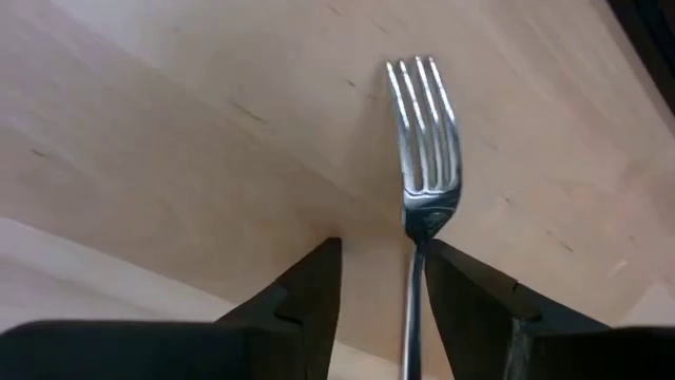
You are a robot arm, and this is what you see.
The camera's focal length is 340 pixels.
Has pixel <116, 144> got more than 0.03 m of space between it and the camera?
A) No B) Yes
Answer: B
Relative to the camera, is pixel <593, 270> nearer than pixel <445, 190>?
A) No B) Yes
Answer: A
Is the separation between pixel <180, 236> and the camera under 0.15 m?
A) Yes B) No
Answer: A
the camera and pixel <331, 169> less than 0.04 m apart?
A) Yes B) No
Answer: B
